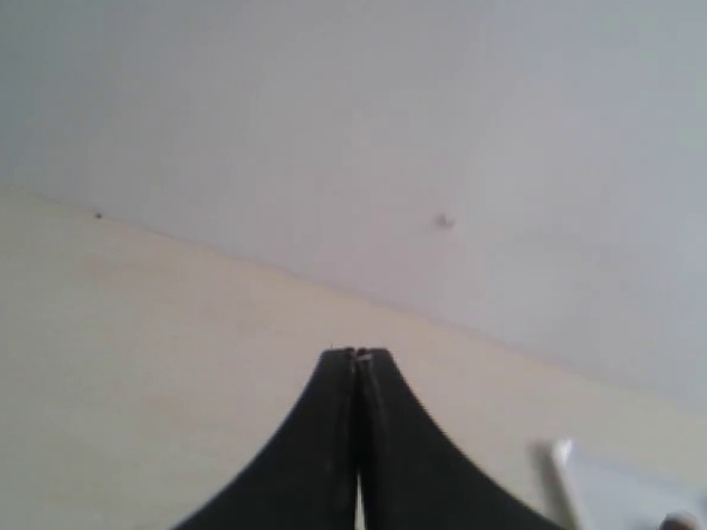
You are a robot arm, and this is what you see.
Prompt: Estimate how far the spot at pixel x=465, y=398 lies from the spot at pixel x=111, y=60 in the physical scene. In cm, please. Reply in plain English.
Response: Straight-line distance, the spot at pixel x=111, y=60 to the spot at pixel x=465, y=398: 50.7 centimetres.

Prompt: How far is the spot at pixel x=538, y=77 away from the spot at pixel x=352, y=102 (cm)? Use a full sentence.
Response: A straight line from the spot at pixel x=538, y=77 to the spot at pixel x=352, y=102 would be 19.4 centimetres long.

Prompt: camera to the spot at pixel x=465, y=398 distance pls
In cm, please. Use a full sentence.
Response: The z-distance from the camera to the spot at pixel x=465, y=398 is 63.0 centimetres.

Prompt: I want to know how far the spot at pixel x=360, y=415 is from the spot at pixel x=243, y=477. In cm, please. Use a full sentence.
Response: The Euclidean distance from the spot at pixel x=360, y=415 to the spot at pixel x=243, y=477 measures 2.6 centimetres.

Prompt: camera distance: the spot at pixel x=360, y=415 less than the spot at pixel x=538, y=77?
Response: Yes.

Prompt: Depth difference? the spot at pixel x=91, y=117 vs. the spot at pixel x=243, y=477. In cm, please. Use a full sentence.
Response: The spot at pixel x=91, y=117 sits deeper in the scene than the spot at pixel x=243, y=477, by 54.6 centimetres.

